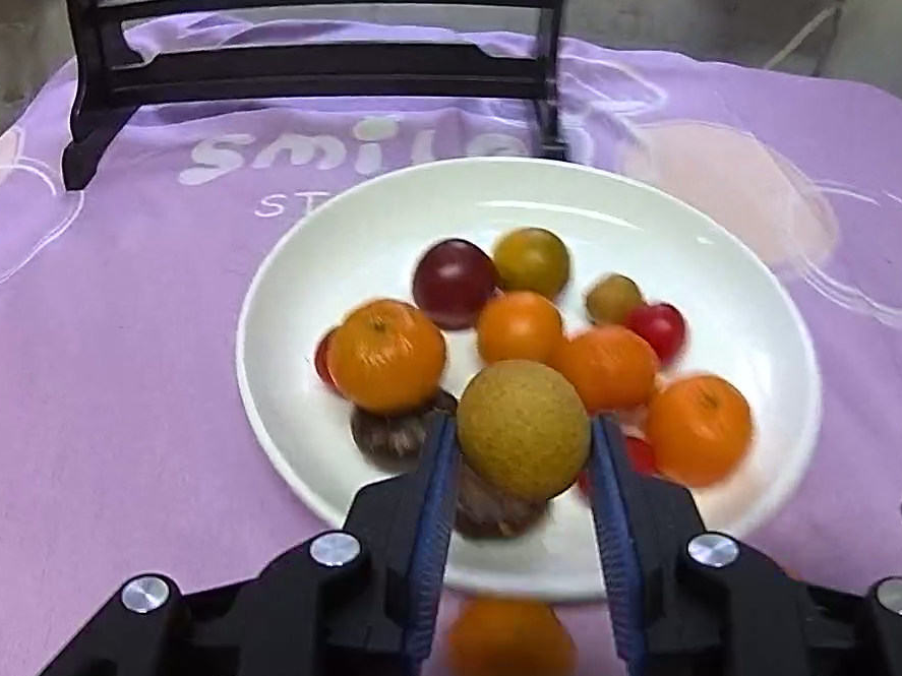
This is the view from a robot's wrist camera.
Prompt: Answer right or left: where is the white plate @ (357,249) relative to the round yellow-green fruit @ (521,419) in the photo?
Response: left

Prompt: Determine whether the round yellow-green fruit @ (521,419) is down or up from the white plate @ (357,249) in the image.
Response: down

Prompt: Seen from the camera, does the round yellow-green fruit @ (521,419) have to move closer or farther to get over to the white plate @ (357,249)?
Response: farther

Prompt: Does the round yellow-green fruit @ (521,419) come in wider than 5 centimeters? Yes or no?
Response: no

